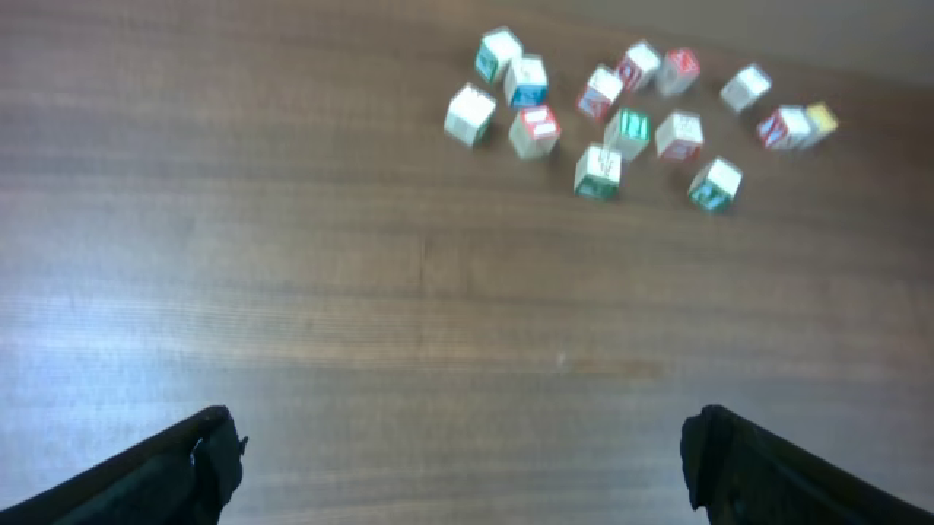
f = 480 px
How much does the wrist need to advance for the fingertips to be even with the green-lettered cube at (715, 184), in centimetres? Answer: 34.1 centimetres ahead.
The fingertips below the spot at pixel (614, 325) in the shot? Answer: Yep.
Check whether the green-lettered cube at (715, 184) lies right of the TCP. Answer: yep
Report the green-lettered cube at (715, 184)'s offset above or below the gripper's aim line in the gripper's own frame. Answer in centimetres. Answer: You'd move 5.0 centimetres down.
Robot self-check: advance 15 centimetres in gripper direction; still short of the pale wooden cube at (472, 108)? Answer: yep
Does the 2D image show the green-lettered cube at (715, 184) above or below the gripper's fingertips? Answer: The green-lettered cube at (715, 184) appears above the gripper's fingertips in the 2D image.
